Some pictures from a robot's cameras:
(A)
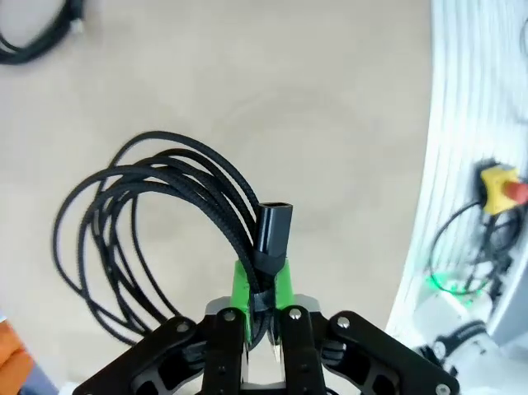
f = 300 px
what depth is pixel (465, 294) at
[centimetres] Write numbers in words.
Fifty-one centimetres
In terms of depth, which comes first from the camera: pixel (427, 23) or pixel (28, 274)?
Pixel (427, 23)
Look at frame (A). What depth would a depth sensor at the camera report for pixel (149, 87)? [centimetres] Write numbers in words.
Twenty-three centimetres
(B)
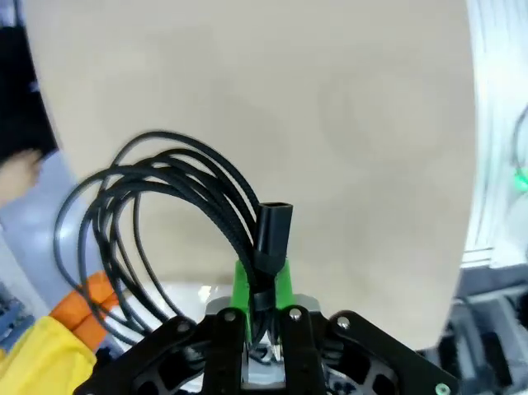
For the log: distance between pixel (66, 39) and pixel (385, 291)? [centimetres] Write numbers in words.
Sixty-one centimetres
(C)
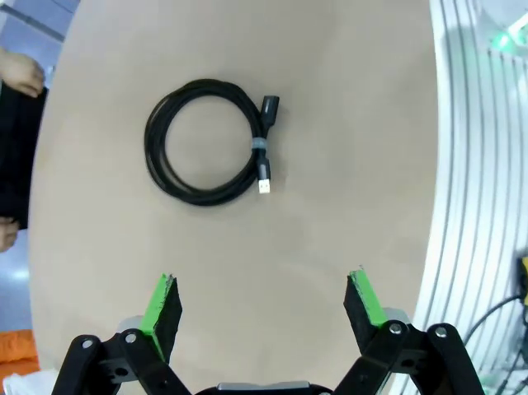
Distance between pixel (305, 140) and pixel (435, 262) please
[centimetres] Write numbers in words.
Twenty-nine centimetres
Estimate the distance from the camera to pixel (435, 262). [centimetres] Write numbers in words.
Forty-one centimetres
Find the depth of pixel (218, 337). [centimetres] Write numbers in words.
Thirty-three centimetres
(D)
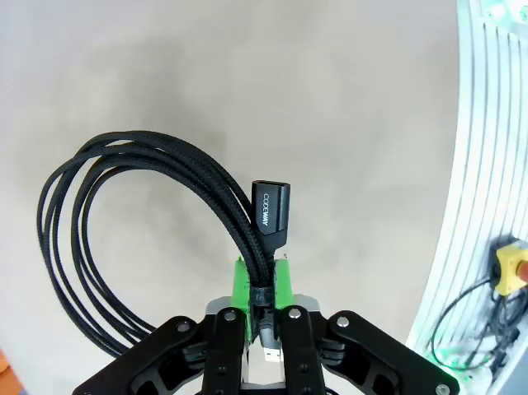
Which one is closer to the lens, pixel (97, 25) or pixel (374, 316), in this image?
Pixel (97, 25)
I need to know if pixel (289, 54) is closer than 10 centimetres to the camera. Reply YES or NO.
NO
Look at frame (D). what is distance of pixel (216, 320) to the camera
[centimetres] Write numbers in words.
Ten centimetres
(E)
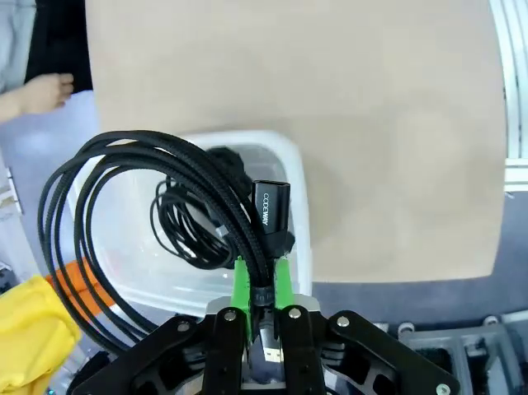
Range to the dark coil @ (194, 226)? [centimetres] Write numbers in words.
Forty centimetres
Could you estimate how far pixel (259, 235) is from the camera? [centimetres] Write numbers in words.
Fourteen centimetres
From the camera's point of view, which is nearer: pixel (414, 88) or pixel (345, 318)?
Pixel (345, 318)
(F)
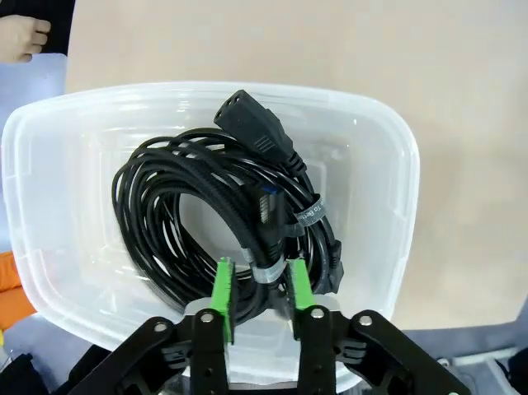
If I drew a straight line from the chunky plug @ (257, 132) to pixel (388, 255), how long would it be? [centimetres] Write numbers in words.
Eleven centimetres
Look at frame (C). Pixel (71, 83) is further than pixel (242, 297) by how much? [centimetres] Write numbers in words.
Seven centimetres
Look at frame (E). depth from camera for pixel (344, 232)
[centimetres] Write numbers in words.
Thirty-eight centimetres
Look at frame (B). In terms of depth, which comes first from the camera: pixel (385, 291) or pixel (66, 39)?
Pixel (66, 39)
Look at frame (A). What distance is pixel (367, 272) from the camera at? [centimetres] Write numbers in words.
Thirty-four centimetres
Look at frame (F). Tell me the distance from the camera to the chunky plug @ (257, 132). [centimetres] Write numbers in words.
Fifteen centimetres
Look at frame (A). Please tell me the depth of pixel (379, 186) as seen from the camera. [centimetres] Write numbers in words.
Twenty-nine centimetres
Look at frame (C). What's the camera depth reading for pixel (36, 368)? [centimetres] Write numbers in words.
One hundred six centimetres
